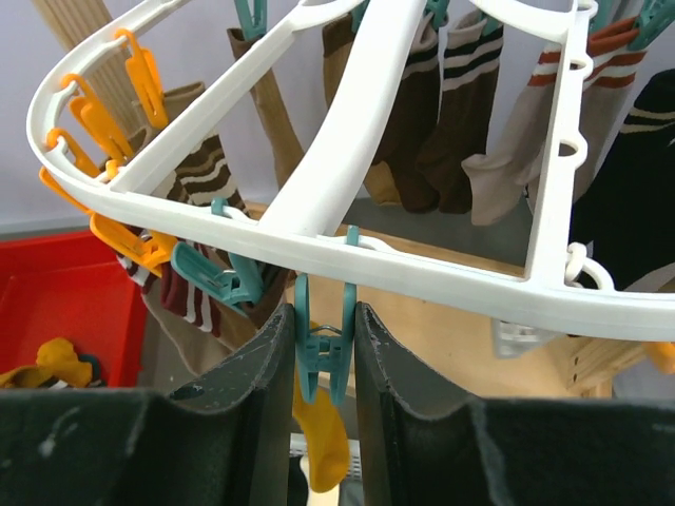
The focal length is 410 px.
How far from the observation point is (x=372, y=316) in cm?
12.8

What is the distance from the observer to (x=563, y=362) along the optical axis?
0.555 metres

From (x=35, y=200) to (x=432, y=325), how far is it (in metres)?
0.732

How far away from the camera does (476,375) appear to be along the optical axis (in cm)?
55.6

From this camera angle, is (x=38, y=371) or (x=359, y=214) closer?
(x=38, y=371)

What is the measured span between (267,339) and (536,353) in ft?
1.821

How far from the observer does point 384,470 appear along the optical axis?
7.3 centimetres

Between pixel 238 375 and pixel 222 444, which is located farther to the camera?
pixel 238 375

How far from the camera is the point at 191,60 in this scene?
1.747 ft

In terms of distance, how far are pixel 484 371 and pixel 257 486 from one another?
0.548m

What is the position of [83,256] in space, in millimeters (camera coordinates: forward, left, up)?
(687, 426, 0)

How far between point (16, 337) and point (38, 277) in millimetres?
109

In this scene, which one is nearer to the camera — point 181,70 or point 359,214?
point 181,70

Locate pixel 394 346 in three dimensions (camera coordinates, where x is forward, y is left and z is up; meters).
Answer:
(0.103, -0.014, -0.022)

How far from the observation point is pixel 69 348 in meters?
0.605

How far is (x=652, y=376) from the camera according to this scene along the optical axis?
51.0cm

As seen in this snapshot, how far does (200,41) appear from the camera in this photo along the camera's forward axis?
51.1cm
